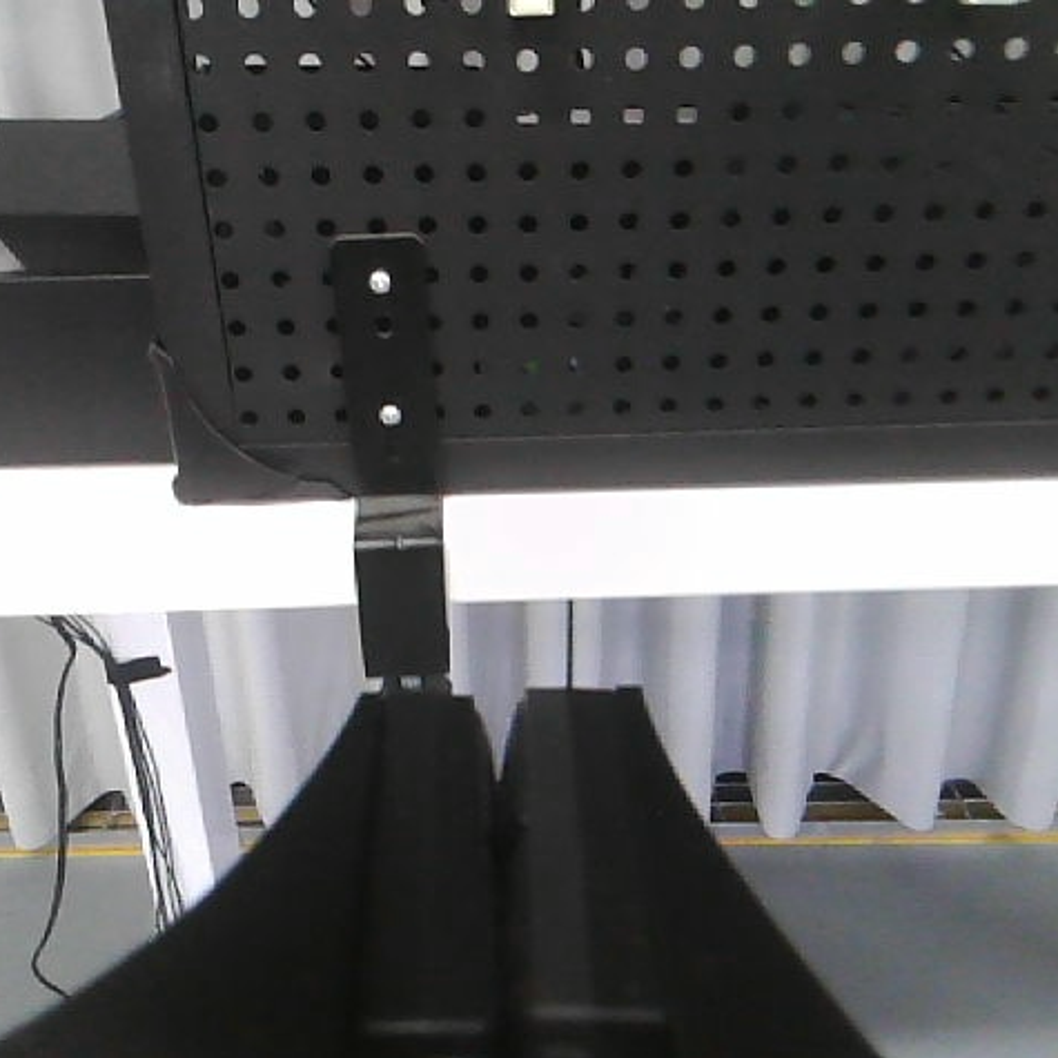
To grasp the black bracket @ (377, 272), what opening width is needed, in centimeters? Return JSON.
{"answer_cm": 2.9}
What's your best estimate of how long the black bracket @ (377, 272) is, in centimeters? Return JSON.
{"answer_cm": 15.1}
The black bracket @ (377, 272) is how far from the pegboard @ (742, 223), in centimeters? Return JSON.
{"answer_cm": 11.7}
